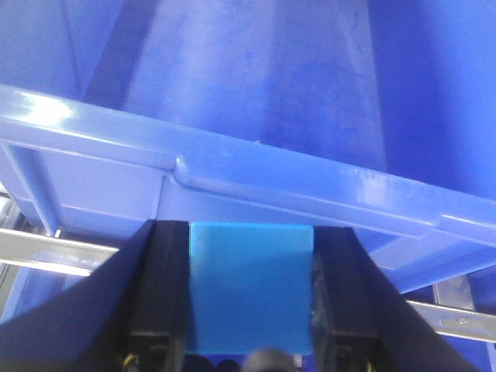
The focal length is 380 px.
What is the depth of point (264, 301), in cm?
10.0
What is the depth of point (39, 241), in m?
0.279
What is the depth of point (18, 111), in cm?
14.9
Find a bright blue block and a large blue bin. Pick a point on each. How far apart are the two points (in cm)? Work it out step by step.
Bright blue block: at (250, 286), depth: about 10.0 cm
Large blue bin: at (256, 177), depth: about 16.3 cm
Gap in the image plane: about 2.7 cm
Depth gap = 16.3 - 10.0 = 6.3 cm
Total distance = sqrt(gap in the image plane^2 + depth gap^2) = sqrt(2.7^2 + 6.3^2) = 6.9 cm
